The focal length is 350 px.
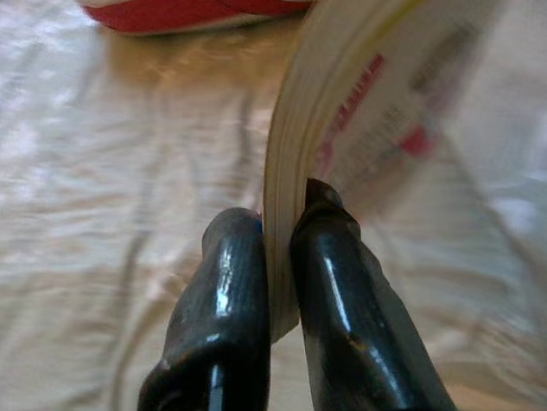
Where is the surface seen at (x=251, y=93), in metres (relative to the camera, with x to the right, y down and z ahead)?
(-0.034, -0.163, 0.502)

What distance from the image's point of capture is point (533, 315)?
0.889ft

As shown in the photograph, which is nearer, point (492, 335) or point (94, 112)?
point (492, 335)

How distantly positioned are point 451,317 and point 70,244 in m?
0.435

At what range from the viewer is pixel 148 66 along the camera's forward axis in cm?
58.5

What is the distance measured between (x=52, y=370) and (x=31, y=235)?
0.187 meters

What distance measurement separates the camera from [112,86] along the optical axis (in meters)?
0.579

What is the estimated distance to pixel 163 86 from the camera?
0.552 metres

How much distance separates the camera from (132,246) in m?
0.411

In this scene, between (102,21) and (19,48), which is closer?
(102,21)

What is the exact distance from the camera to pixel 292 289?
83 millimetres

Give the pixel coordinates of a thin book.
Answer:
[360, 127]

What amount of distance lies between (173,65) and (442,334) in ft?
1.767

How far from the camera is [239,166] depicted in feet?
1.445

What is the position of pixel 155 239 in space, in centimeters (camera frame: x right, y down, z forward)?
(-14.1, 4.0, 40.9)

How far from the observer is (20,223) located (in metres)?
0.470

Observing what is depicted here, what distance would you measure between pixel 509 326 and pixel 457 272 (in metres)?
0.057

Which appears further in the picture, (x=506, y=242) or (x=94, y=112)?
(x=94, y=112)
